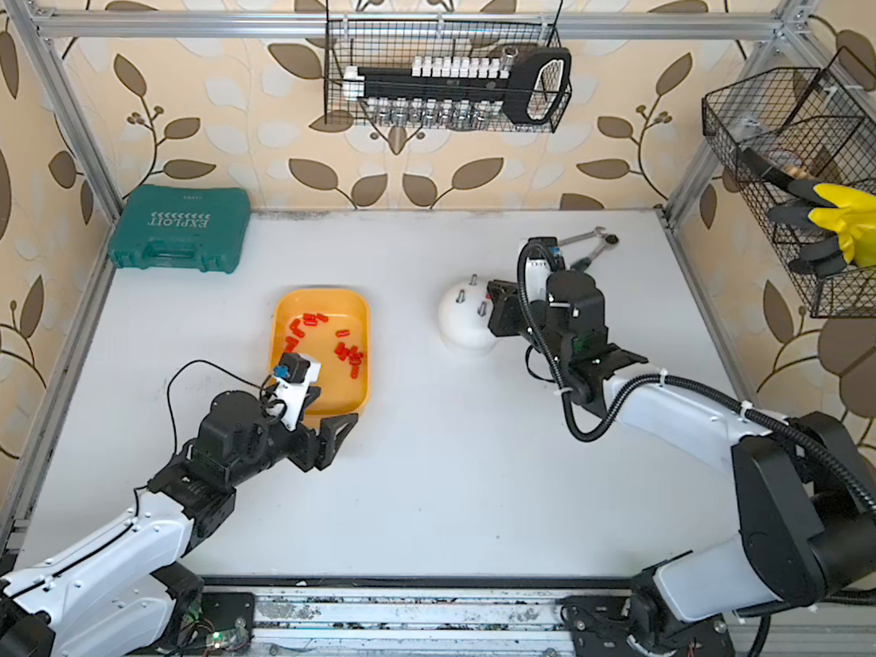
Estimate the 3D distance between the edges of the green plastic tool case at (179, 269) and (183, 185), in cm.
18.9
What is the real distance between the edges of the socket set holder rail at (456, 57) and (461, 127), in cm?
10.8
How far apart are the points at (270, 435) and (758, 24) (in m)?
0.97
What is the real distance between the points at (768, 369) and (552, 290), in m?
0.56
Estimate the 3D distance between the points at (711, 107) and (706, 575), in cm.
63.5
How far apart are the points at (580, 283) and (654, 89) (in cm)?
54.7
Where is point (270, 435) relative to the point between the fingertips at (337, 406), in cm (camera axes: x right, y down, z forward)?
-7.9, 1.2, -10.4
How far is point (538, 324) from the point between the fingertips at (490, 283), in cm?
14.5
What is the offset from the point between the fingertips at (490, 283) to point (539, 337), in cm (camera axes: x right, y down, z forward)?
3.1, 6.7, -14.6
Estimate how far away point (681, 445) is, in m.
0.56
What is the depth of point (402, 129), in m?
1.11
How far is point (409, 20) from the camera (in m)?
0.92
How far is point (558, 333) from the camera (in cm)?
70.7
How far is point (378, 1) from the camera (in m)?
0.92
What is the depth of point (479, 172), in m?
1.19
